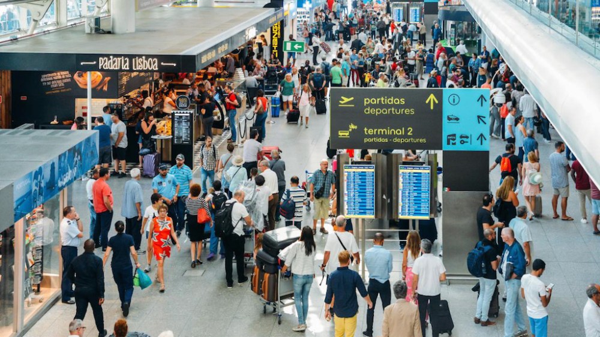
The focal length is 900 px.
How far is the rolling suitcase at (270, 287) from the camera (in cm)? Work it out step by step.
Edge pixels: (269, 273), (268, 302)
Real span ≈ 36.6 cm
Span in the image = √((269 - 268)² + (302 - 273)²) = 29 px
Depth = focal length × real span / span in the image = 900 × 36.6 / 29 = 1135.9 cm
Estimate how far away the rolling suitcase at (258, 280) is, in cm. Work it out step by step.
Edge pixels: (258, 266), (255, 293)
Real span ≈ 35.3 cm
Span in the image = √((258 - 255)² + (293 - 266)²) = 27 px
Depth = focal length × real span / span in the image = 900 × 35.3 / 27 = 1176.7 cm
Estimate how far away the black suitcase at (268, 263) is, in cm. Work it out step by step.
Edge pixels: (263, 249), (263, 272)
Real span ≈ 28.4 cm
Span in the image = 272 - 249 = 23 px
Depth = focal length × real span / span in the image = 900 × 28.4 / 23 = 1111.3 cm
